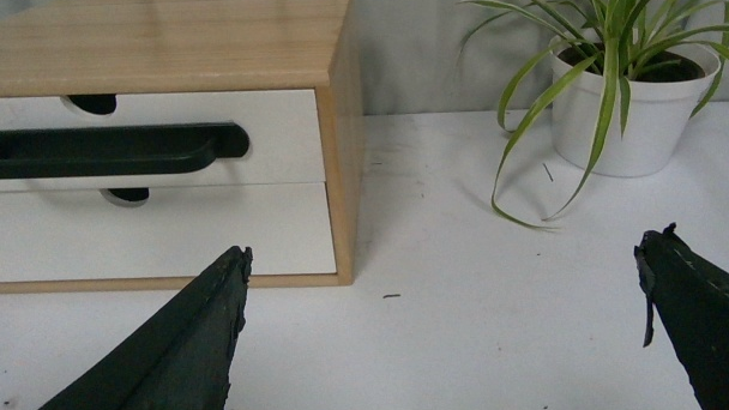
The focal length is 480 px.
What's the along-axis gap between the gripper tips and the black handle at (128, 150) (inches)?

about 8.3in

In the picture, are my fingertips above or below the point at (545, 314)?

above

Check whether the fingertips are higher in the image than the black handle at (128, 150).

no

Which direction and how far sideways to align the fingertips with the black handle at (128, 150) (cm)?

19.0cm left

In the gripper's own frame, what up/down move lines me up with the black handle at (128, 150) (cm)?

10.4cm down

